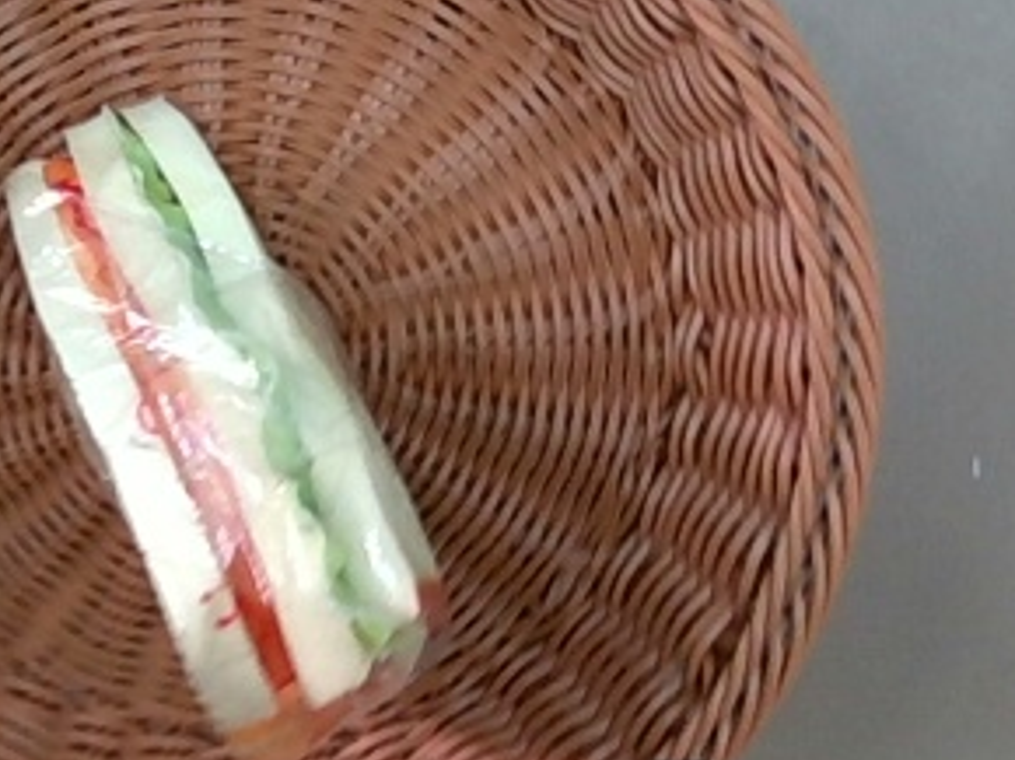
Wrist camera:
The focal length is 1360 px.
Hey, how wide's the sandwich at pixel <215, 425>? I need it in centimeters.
roughly 5.2 cm
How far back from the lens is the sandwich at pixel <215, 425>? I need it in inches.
Its depth is about 10.6 in.
